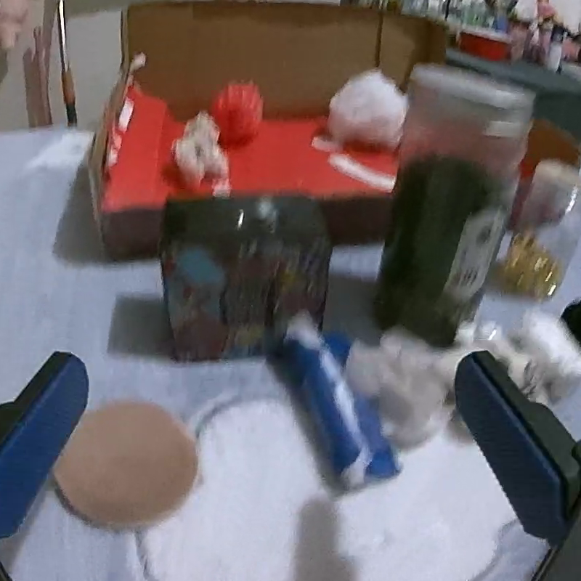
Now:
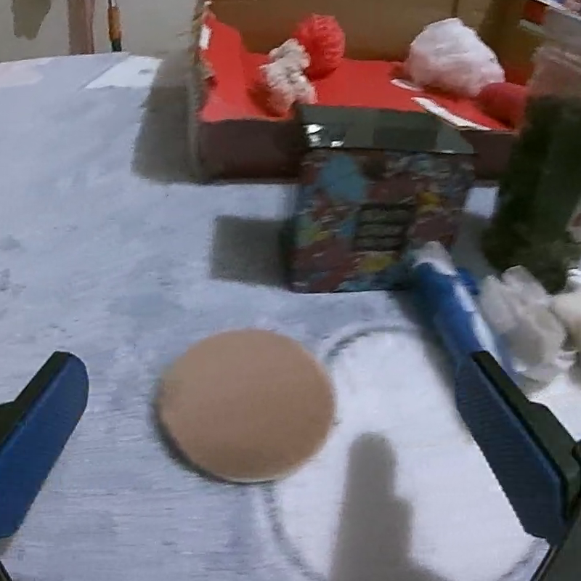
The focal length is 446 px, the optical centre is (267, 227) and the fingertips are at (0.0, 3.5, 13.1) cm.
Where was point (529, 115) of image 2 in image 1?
[401, 180]
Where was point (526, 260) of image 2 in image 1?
[411, 318]
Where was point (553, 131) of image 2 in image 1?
[425, 195]
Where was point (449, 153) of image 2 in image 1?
[299, 234]
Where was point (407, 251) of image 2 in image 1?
[278, 323]
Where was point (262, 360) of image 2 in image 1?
[139, 427]
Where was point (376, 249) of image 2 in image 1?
[247, 323]
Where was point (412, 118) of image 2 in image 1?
[270, 202]
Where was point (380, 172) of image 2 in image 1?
[233, 258]
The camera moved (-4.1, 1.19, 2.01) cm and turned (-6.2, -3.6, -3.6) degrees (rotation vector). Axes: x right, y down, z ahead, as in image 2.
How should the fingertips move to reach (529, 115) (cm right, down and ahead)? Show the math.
Same point in image 1: (401, 180)
Lens distortion: too large to triangulate
Depth by eye ≈ 16.8 cm
Right of the camera ≈ 11.5 cm
Down from the camera ≈ -5.0 cm
Offset = (right, down, depth) - fingertips = (11.5, -5.0, 16.8) - (0.0, 3.5, 13.1) = (11.5, -8.5, 3.7) cm
Between the fingers? no
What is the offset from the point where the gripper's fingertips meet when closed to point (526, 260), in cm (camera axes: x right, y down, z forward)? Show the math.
Same point in image 1: (411, 318)
Lens distortion: too large to triangulate
Depth by eye ≈ 18.1 cm
Right of the camera ≈ 12.0 cm
Down from the camera ≈ 1.5 cm
Offset = (right, down, depth) - fingertips = (12.0, 1.5, 18.1) - (0.0, 3.5, 13.1) = (12.0, -2.0, 5.0) cm
Between the fingers? no
